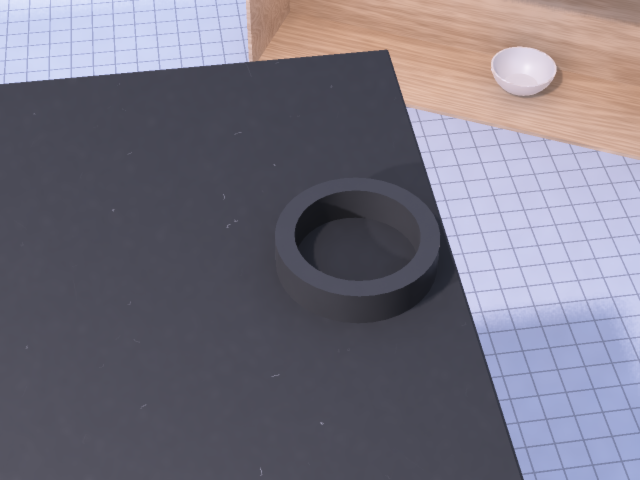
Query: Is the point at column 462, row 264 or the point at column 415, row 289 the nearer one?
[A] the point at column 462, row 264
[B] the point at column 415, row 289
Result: B
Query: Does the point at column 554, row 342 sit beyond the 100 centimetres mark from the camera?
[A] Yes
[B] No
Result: A
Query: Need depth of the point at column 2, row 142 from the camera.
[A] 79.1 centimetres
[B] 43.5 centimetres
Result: A
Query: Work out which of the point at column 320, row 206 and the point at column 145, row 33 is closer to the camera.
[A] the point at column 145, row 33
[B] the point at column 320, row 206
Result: B
